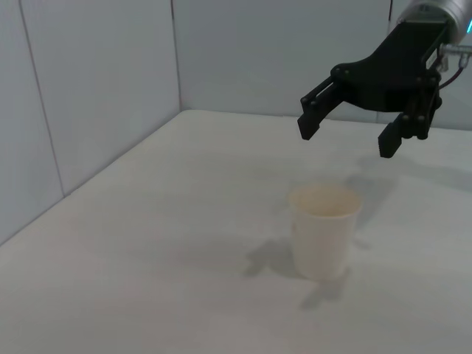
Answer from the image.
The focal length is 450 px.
[request] Determine whether the paper cup at [324, 231] is wider than 3 cm.
[reply] Yes
[request] From the image, estimate how long the paper cup at [324, 231] really is. (in centimetres)
[reply] That's around 9.9 cm.
[request] Tell me how far into the scene the paper cup at [324, 231] sits, measured from the camera. (in centimetres)
[reply] Roughly 42.1 cm from the viewpoint.
